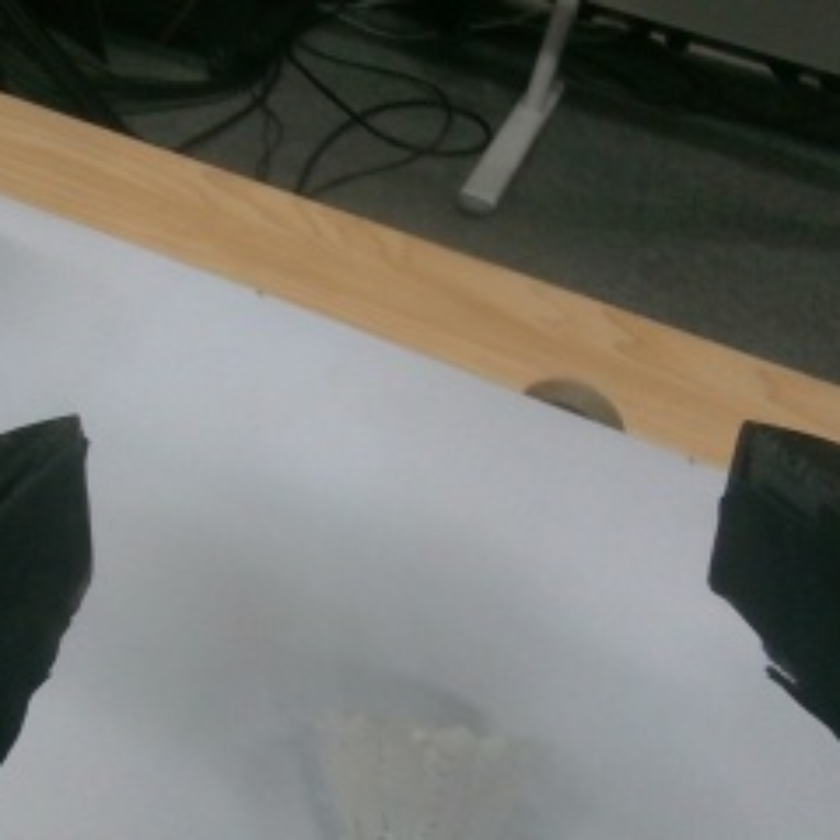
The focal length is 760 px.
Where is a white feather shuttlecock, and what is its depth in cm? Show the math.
Location: (425, 782)
Opposite edges: (327, 777), (516, 777)
Apparent size = 516 - 327 = 189 px
True size ≈ 6.0 cm
Distance from the camera = focal length · true size / apparent size = 760 · 6.0 / 189 = 24.1 cm
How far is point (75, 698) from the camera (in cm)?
24.4
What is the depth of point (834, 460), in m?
0.08
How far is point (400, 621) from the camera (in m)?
0.27
